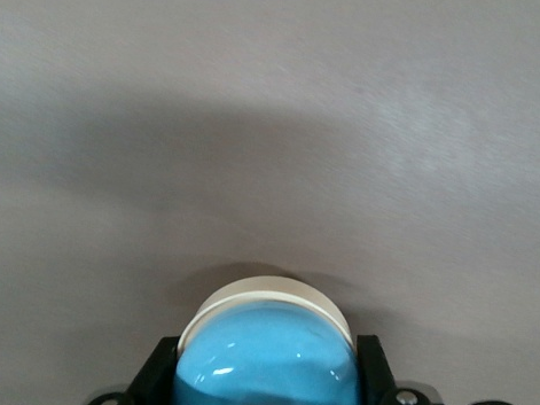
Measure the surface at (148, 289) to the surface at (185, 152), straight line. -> Approximately 52 millimeters.
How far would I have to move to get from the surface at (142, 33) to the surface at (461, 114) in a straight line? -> Approximately 114 millimeters.
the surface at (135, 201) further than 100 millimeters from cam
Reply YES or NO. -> YES.
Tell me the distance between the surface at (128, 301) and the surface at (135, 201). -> Approximately 37 millimeters.
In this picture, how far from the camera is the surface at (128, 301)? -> Approximately 167 millimeters.
